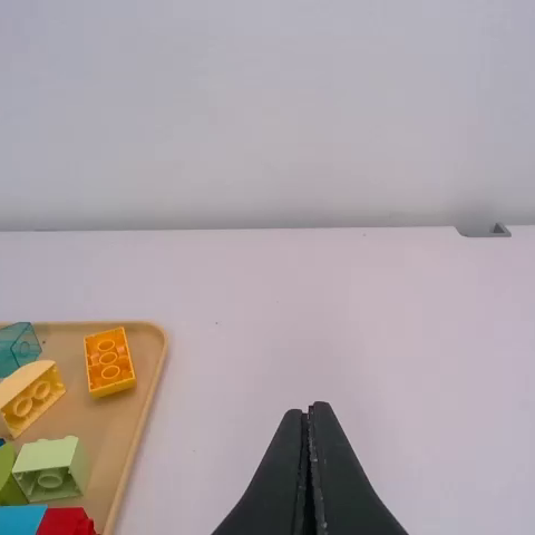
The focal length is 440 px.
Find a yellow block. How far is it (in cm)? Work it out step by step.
Position in the image: (108, 357)
Edge pixels: (86, 367), (130, 357)
Size in the image = √((130 − 86)² + (367 − 357)²) = 45 px
Actual size ≈ 3.3 cm
Depth = focal length × actual size ÷ size in the image = 440 × 3.3 ÷ 45 = 32.3 cm
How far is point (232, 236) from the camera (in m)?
0.54
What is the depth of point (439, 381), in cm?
34.8
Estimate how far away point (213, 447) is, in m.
0.30
